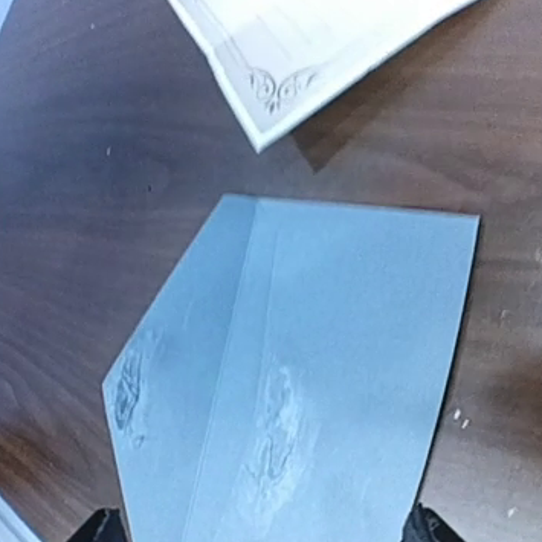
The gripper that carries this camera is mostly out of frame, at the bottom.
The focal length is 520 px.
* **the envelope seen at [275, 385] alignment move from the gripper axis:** 0.7 centimetres to the right, then 5.4 centimetres down
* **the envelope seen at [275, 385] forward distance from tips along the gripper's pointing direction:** 12.4 centimetres
